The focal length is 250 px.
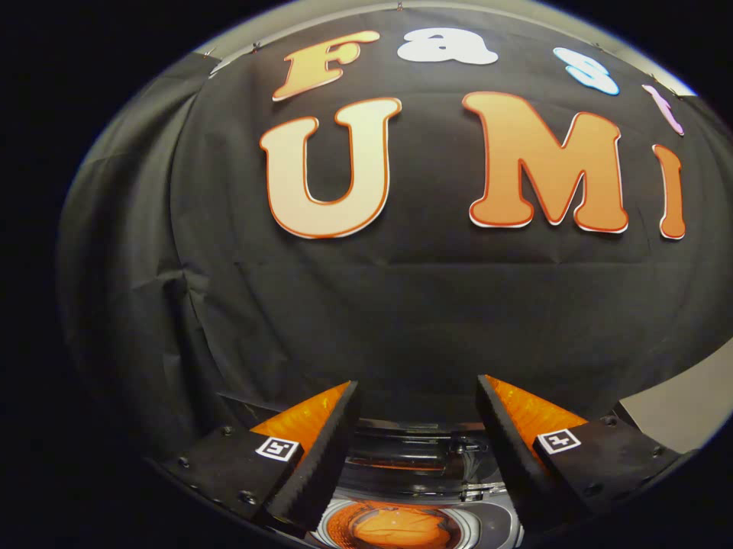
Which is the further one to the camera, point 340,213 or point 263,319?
point 263,319

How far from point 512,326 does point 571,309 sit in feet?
0.485

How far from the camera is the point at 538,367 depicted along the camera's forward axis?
0.460 metres

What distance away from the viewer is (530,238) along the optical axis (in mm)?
397

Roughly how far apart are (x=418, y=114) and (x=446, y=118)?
0.179 ft

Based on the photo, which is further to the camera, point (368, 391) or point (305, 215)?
point (368, 391)

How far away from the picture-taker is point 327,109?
17.18 inches

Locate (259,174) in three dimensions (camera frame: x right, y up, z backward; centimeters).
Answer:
(-27.2, 27.7, -52.8)

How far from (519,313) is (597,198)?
0.339 m

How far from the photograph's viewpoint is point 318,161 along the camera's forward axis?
18.75 inches

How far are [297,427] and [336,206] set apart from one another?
1.538 feet

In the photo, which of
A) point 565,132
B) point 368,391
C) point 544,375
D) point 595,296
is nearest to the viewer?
point 565,132

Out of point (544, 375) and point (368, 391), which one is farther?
point (368, 391)

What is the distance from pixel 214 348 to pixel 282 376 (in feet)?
0.786

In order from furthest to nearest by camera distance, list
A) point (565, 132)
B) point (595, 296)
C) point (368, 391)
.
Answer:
point (368, 391)
point (595, 296)
point (565, 132)

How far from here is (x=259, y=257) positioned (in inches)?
23.42

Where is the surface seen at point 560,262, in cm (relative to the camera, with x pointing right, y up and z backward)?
(38.2, 3.3, -38.9)

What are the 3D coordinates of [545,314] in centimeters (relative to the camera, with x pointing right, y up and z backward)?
(37.6, -9.7, -42.6)

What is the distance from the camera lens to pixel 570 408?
0.456 metres

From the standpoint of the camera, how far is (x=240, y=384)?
0.630 metres

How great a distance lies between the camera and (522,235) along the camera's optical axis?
1.315ft

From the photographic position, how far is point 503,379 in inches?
19.48

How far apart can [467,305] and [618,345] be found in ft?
1.562
